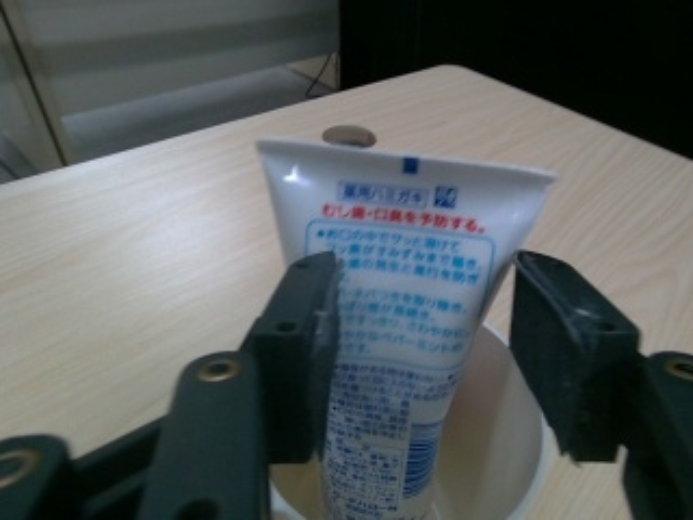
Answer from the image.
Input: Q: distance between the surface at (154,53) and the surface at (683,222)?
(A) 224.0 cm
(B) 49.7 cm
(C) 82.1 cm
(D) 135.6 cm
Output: (D)
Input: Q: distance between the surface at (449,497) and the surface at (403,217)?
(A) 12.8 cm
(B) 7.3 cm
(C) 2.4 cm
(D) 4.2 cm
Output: (A)
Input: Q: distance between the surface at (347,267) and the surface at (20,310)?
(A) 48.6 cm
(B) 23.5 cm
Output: (B)
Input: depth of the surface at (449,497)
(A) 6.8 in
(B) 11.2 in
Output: (A)
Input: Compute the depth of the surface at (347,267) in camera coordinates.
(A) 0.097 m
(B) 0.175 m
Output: (A)
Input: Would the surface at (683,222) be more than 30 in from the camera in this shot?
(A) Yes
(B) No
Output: (B)
